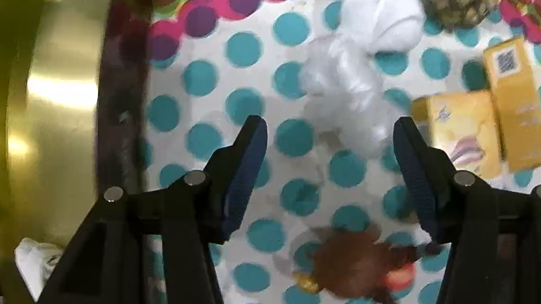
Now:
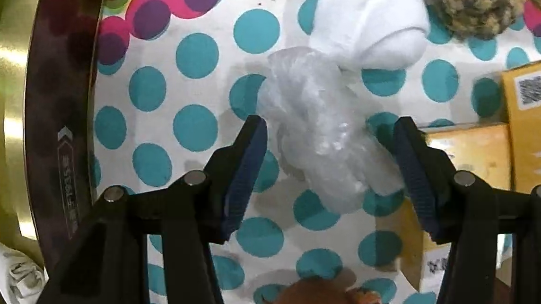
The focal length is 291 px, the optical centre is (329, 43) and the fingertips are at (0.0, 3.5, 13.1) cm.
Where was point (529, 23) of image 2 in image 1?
[506, 18]
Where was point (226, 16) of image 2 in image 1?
[266, 18]
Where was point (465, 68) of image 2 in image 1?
[455, 53]
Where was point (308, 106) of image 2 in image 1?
[342, 78]
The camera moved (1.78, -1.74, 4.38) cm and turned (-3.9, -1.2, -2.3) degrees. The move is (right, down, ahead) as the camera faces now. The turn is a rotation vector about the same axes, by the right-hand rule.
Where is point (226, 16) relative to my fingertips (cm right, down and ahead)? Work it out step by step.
In image 1: (266, 18)
Lens distortion: too large to triangulate
Depth ≈ 14.9 cm
Right of the camera ≈ -5.5 cm
Down from the camera ≈ -1.5 cm
Offset = (right, down, depth) − fingertips = (-5.5, -1.5, 14.9) − (0.0, 3.5, 13.1) = (-5.5, -5.0, 1.8) cm
Is that point where the fingertips would close? no
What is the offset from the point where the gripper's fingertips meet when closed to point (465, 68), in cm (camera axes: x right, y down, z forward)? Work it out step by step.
In image 1: (455, 53)
Lens distortion: large, but it has little effect on this depth
With the camera's turn undone = (455, 53) rotated by (3.9, 1.2, 2.3) degrees = (462, 38)
Disparity in y = 38 − 68 = -30 px
Pixels from centre = 38 − 43 = -5 px
Depth = (focal length × move down − pixels from centre × move ahead) / disparity = (291 × (-1.74) − (-5) × 4.38) / (-30) = (-506.34 − (-21.9)) / (-30) = -484.44 / (-30) = 16.1 cm
Right of the camera ≈ 8.2 cm
Down from the camera ≈ 1.5 cm
Offset = (right, down, depth) − fingertips = (8.2, 1.5, 16.1) − (0.0, 3.5, 13.1) = (8.2, -2.0, 3.0) cm
Is that point where the fingertips would close? no
